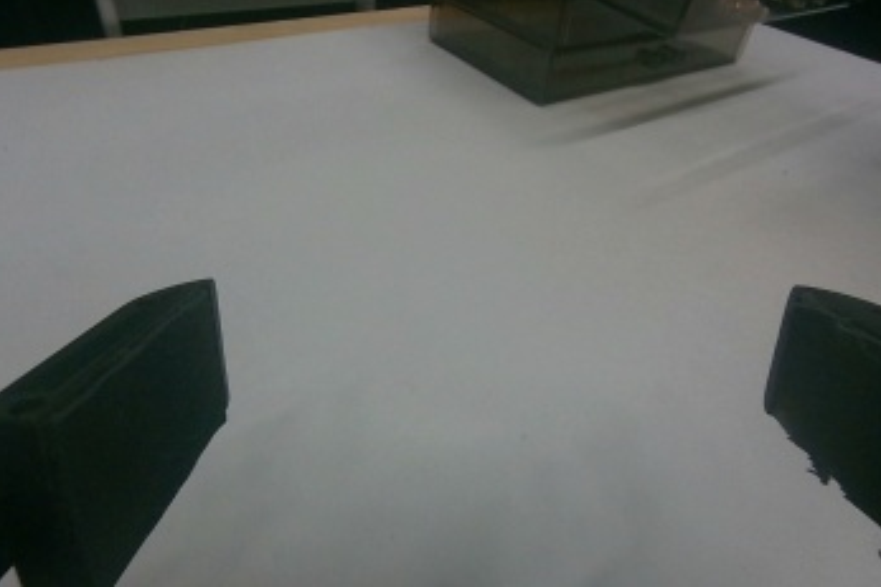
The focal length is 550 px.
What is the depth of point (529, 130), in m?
0.33
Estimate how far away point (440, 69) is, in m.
0.39
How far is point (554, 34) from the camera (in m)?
0.33
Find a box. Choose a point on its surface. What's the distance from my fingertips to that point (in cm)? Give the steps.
Where the fingertips would meet: at (491, 319), depth ≈ 11.4 cm
Box: at (592, 26), depth ≈ 34.5 cm
Ahead = object depth - fingertip depth = 34.5 - 11.4 = 23.1 cm
Right of the fingertips ≈ 8.4 cm
Down from the fingertips ≈ -16.8 cm
Total distance = √(ahead² + right² + down²) = √(23.1² + 8.4² + (-16.8)²) = 29.8 cm
